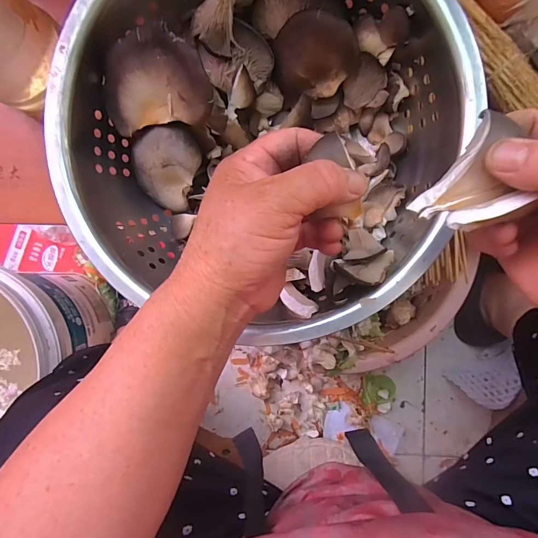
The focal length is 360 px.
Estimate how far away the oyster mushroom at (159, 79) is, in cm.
31.6
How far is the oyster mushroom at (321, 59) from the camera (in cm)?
34.6
